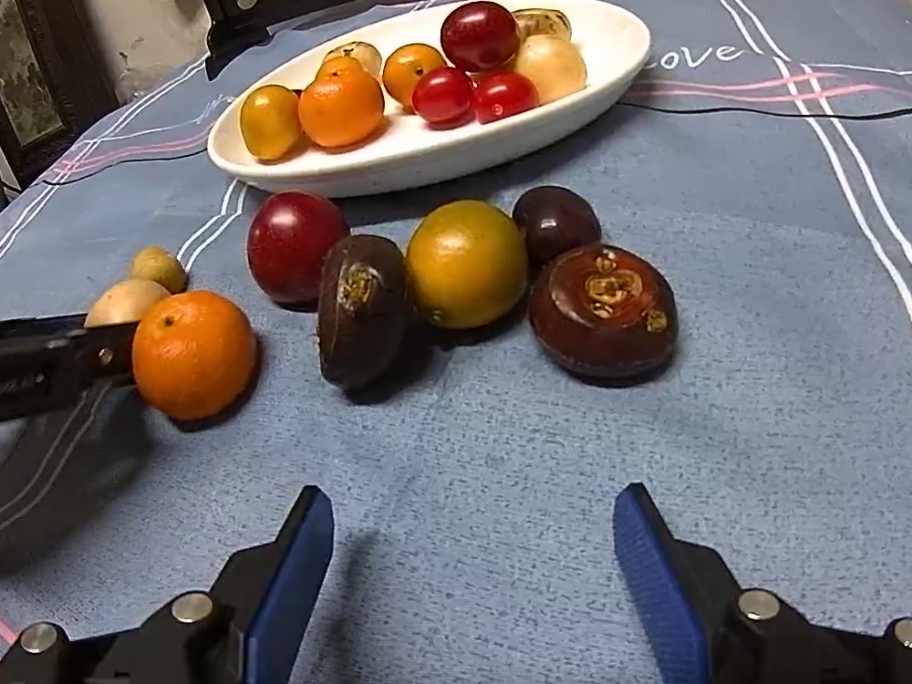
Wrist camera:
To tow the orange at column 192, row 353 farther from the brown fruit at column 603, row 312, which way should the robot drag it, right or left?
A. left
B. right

A.

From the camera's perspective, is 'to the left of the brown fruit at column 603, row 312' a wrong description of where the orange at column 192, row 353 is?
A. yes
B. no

B.

